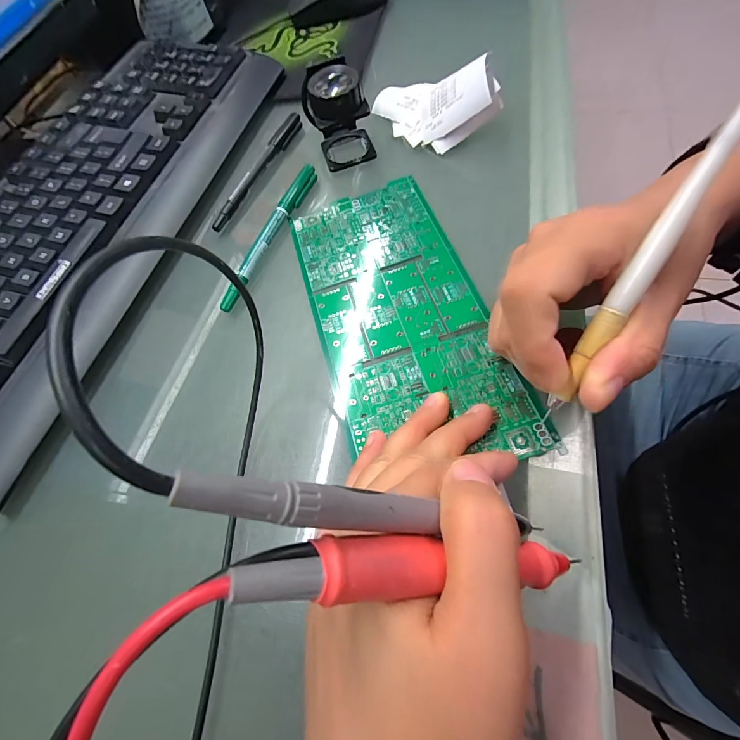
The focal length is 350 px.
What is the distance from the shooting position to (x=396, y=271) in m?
0.232

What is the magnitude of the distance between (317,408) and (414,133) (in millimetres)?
243

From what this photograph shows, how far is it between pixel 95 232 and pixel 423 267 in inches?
9.22

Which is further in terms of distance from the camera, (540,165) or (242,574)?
(540,165)

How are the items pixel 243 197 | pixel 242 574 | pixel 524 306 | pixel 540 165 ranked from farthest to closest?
1. pixel 243 197
2. pixel 540 165
3. pixel 524 306
4. pixel 242 574

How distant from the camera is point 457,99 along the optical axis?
0.852 ft

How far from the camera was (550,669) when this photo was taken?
0.139m

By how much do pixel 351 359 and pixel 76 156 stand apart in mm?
290

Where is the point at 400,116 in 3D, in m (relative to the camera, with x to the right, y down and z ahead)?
(0.026, -0.215, 0.300)

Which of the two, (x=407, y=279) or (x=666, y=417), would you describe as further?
(x=666, y=417)

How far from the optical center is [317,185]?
0.937 feet

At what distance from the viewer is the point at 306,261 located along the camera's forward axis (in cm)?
24.8

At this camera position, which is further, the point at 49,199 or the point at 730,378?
the point at 730,378

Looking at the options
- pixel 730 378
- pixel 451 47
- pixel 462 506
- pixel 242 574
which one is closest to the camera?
pixel 242 574

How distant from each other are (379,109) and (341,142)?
0.160ft

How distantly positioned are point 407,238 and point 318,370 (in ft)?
0.368

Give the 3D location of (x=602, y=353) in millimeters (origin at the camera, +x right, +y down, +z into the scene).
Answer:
(89, -6, 135)

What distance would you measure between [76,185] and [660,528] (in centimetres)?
55.5

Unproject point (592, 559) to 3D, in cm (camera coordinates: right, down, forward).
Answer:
(9.7, 8.3, 15.4)

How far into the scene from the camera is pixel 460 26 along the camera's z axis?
42.0cm

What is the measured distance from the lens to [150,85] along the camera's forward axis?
329 millimetres

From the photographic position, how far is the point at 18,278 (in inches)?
9.32

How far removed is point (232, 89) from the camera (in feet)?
1.098
